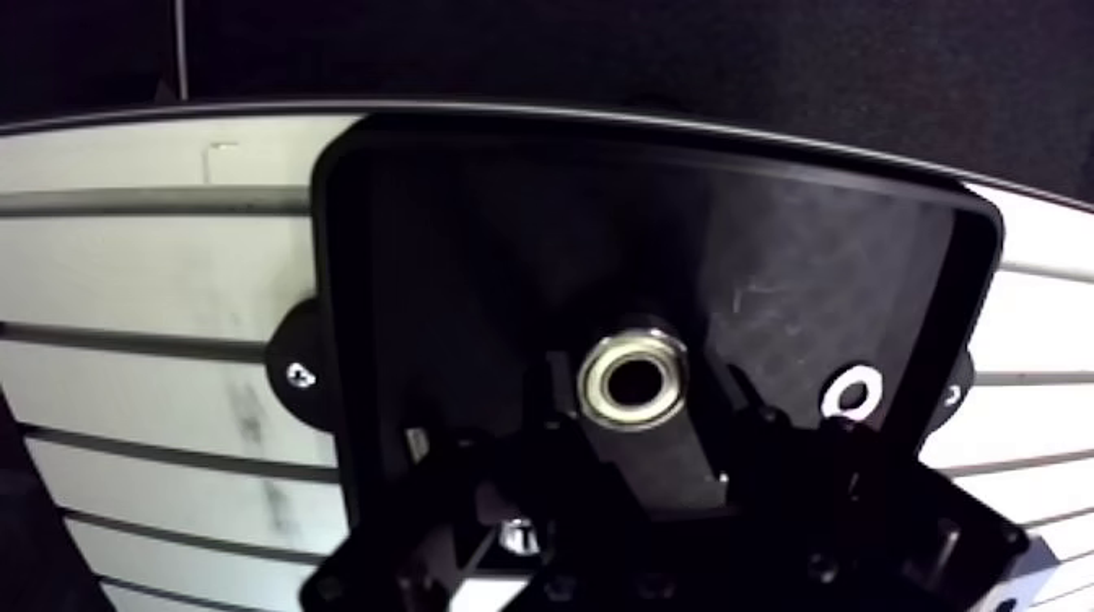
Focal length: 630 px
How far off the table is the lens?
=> ~160 mm
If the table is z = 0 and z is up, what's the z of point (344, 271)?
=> ~17 mm
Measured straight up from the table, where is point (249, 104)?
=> ~0 mm
